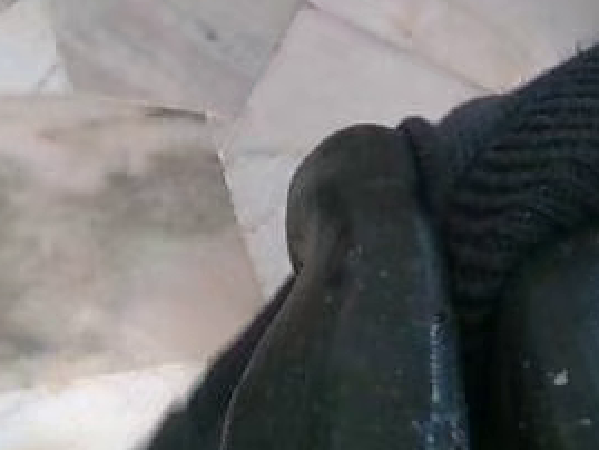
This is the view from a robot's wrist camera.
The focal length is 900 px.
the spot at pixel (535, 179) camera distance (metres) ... 0.073
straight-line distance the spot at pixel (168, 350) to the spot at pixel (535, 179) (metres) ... 0.798
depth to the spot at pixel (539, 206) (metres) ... 0.073
